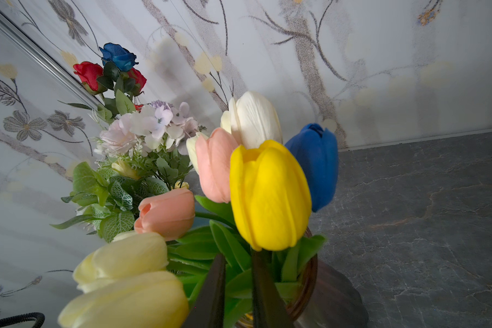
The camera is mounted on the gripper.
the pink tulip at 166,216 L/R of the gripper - left
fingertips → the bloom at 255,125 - 3.0 in
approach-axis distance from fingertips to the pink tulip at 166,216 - 1.7 in
